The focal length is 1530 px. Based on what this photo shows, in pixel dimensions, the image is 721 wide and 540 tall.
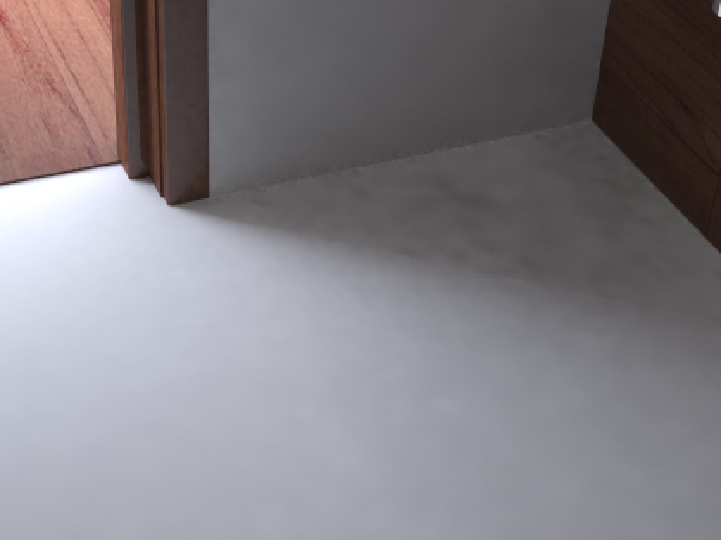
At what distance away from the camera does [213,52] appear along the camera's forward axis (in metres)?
1.96

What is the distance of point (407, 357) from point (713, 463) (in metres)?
0.38

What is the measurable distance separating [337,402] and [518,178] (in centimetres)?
53

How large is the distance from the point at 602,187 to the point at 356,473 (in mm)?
668

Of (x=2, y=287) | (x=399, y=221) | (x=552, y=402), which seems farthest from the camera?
(x=399, y=221)

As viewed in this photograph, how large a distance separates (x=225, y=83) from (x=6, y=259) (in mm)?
360

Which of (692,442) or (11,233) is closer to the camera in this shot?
(692,442)

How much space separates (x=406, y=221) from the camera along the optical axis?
208cm

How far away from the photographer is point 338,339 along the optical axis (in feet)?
6.19

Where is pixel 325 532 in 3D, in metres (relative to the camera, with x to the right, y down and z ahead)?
(-0.04, 0.28, 1.64)

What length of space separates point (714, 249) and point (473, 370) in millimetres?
431

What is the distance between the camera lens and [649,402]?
1.82 meters

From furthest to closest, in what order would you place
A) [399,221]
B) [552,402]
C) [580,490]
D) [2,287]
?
[399,221] > [2,287] > [552,402] > [580,490]

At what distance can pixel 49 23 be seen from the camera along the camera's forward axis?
96.4 inches

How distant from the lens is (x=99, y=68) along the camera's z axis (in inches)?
92.4

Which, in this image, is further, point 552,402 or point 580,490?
point 552,402

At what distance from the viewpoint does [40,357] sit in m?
1.83

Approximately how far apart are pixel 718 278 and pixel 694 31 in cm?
33

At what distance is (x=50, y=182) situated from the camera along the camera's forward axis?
6.94 feet

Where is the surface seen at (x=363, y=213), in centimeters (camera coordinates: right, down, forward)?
(0, -8, 209)

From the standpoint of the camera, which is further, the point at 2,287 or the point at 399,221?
the point at 399,221

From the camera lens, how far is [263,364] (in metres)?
1.84

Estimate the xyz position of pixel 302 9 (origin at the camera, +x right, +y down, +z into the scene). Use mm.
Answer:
(-75, -339, 1978)
